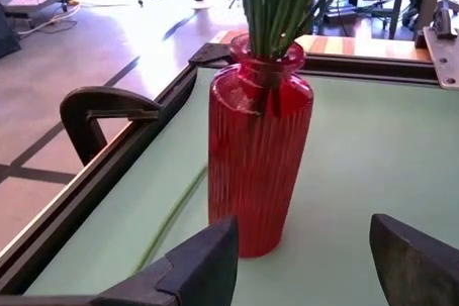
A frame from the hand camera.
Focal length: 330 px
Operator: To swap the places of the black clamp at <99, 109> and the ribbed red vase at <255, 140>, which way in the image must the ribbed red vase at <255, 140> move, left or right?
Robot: left
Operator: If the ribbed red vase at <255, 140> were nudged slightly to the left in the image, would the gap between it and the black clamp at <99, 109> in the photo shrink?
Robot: yes
